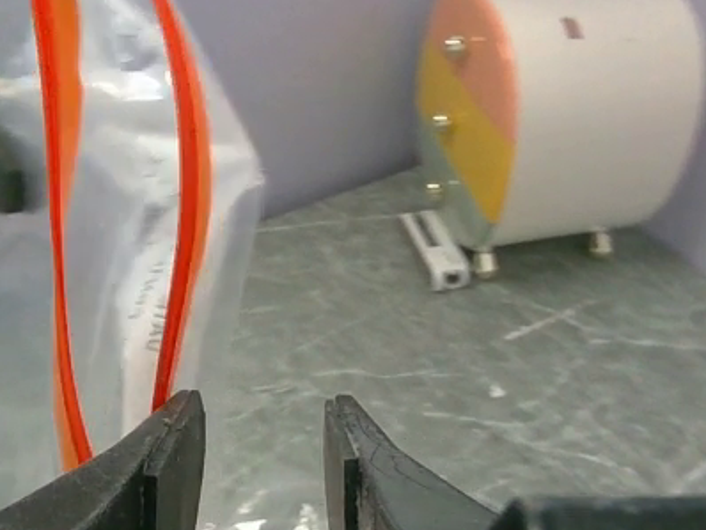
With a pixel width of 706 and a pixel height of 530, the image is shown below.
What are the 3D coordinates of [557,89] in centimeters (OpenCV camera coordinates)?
(15.9, -13.6, 57.1)

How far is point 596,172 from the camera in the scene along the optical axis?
0.62 m

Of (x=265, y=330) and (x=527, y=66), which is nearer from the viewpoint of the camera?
(x=527, y=66)

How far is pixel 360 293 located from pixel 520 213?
0.566 ft

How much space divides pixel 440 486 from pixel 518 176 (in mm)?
528

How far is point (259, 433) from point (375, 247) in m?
0.26

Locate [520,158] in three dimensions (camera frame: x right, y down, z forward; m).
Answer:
(0.134, -0.085, 0.585)

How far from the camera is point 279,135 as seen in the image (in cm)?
77.8

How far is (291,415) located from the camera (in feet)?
1.93

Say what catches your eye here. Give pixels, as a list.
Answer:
- orange zipper (188, 187)

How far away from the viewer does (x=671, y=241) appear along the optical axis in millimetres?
754

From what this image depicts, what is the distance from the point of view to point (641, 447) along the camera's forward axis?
1.868 ft

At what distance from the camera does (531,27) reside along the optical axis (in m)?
0.58

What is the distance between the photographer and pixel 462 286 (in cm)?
70.7

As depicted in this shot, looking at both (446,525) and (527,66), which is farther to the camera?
(527,66)

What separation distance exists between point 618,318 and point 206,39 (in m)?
0.47

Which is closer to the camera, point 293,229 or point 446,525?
point 446,525

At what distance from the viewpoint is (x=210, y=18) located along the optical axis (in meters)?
0.66
